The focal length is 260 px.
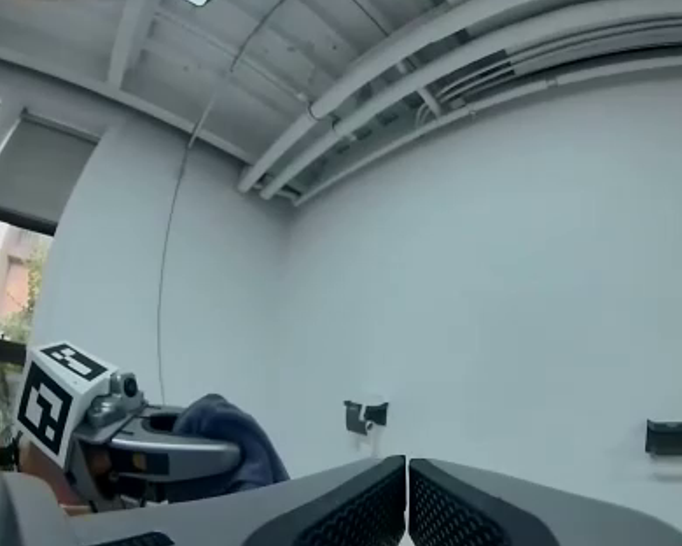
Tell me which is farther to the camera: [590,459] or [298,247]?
[298,247]

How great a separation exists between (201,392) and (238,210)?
4.157ft

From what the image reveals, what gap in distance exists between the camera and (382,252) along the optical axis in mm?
1334

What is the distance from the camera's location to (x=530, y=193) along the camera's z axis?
842 millimetres

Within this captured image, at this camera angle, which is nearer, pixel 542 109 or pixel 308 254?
pixel 542 109

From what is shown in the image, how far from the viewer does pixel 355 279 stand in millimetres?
1419

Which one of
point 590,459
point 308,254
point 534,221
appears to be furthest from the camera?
point 308,254

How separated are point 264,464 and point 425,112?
1.63 meters

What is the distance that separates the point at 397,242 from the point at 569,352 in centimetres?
89.2

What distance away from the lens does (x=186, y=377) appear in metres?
1.50

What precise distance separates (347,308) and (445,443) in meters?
0.83

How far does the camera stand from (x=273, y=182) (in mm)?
1943

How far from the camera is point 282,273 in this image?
2.10 meters

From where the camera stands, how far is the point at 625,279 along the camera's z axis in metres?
0.50

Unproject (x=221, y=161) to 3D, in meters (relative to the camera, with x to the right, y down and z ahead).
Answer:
(-0.908, -0.839, 1.988)

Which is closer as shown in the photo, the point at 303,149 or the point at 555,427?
the point at 555,427

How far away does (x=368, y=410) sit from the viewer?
3.151 feet

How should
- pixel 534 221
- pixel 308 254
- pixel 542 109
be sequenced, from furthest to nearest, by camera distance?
pixel 308 254 → pixel 542 109 → pixel 534 221

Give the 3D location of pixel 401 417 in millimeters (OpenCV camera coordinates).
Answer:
(224, 576, 929)

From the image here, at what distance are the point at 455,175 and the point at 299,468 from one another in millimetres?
1768

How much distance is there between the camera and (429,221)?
1172mm

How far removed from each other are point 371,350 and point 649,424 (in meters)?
1.08

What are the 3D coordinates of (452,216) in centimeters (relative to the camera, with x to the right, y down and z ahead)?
(46.7, -26.2, 108.4)
